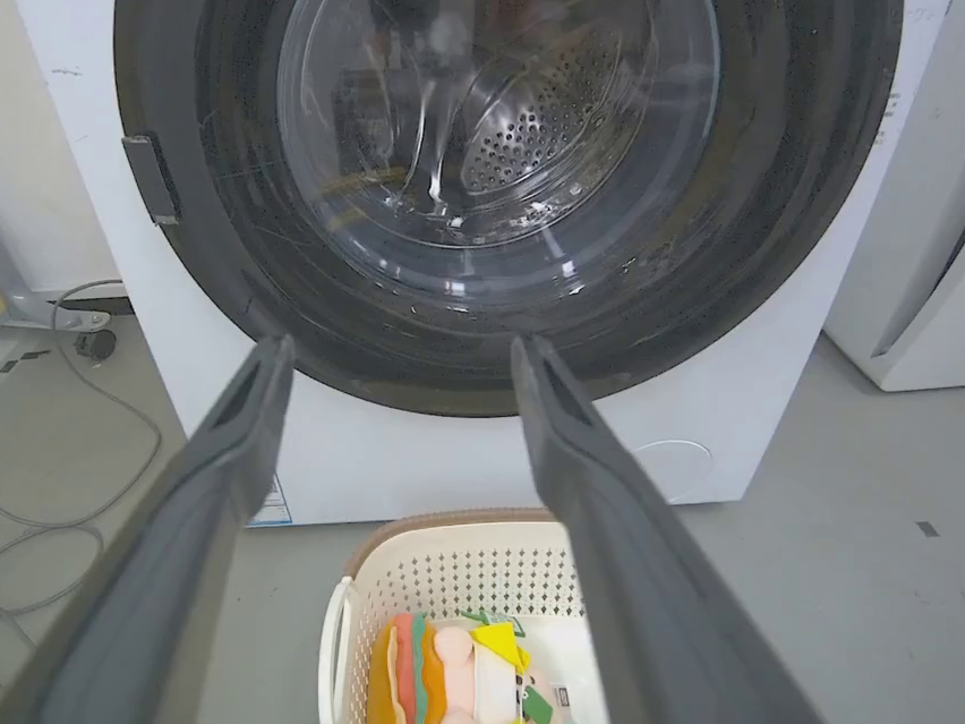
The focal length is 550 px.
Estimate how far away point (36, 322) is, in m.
1.021
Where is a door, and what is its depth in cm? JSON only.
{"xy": [204, 95], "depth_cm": 35.1}
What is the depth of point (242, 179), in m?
0.388
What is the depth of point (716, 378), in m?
0.516
